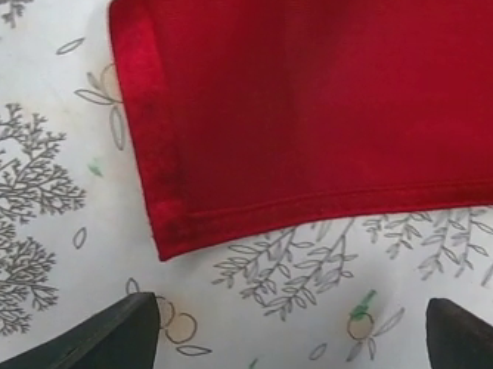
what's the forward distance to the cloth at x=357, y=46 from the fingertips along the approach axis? 4.7 cm.
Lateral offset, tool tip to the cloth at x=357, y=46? 1.7 cm right.
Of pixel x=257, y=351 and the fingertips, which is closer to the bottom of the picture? Pixel x=257, y=351.
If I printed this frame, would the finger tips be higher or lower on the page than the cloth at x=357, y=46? Lower.
